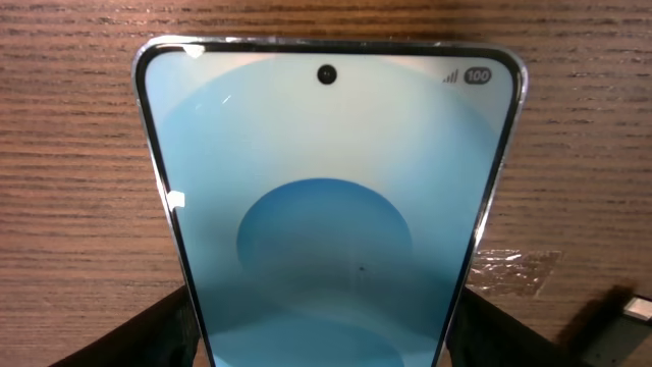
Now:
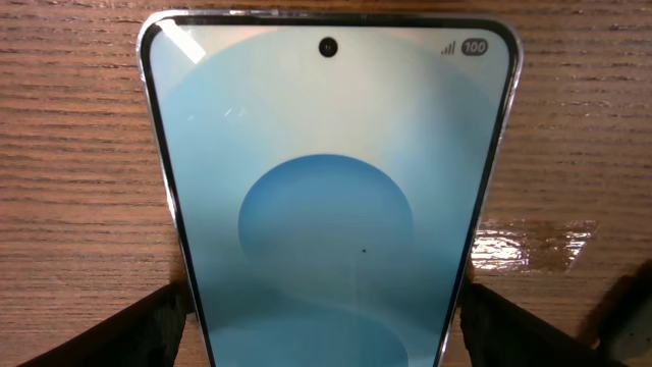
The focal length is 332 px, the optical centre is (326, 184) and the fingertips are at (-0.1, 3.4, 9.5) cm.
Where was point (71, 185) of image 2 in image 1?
[51, 218]
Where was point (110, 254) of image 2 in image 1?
[93, 279]
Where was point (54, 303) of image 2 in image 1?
[44, 322]
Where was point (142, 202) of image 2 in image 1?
[121, 233]
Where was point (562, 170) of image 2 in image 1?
[526, 206]
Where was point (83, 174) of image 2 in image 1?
[62, 209]
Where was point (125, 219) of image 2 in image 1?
[106, 249]
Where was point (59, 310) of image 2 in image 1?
[49, 328]
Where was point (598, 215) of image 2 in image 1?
[564, 246]
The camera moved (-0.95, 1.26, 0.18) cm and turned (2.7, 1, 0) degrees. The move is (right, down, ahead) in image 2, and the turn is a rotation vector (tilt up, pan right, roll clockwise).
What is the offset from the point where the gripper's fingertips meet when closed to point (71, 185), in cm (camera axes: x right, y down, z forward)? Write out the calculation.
In image 1: (51, 218)
Lens distortion: small
Corrected for the turn = (51, 218) rotated by (-2.7, -1, 0) degrees = (39, 235)
Parallax in y = 235 − 185 = 50 px
Pixels from centre = 235 − 184 = 51 px
Depth = (focal length × move down − pixels from centre × move ahead) ÷ parallax = (332 × 1.26 − 51 × 0.18) ÷ 50 = (418.32 − 9.18) ÷ 50 = 409.14 ÷ 50 = 8.2 cm
Right of the camera = (x − centre x) × depth ÷ focal length = (71 − 326) × 8.2 ÷ 332 = -6.3 cm
Down from the camera = (y − centre y) × depth ÷ focal length = (185 − 184) × 8.2 ÷ 332 = 0.0 cm
From the fingertips = (right, down, depth) − fingertips = (-6.3, 0.0, 8.2) − (-0.1, 3.4, 9.5) = (-6.2, -3.4, -1.3) cm
Between the fingers? no
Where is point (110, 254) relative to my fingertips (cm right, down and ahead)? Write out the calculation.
In image 1: (93, 279)
Lens distortion: small
Corrected for the turn = (93, 279) rotated by (-2.7, -1, 0) degrees = (81, 298)
Parallax in y = 298 − 254 = 44 px
Pixels from centre = 298 − 184 = 114 px
Depth = (focal length × move down − pixels from centre × move ahead) ÷ parallax = (332 × 1.26 − 114 × 0.18) ÷ 44 = (418.32 − 20.52) ÷ 44 = 397.8 ÷ 44 = 9.0 cm
Right of the camera = (x − centre x) × depth ÷ focal length = (110 − 326) × 9.0 ÷ 332 = -5.9 cm
Down from the camera = (y − centre y) × depth ÷ focal length = (254 − 184) × 9.0 ÷ 332 = 1.9 cm
From the fingertips = (right, down, depth) − fingertips = (-5.9, 1.9, 9.0) − (-0.1, 3.4, 9.5) = (-5.8, -1.5, -0.5) cm
Between the fingers? no
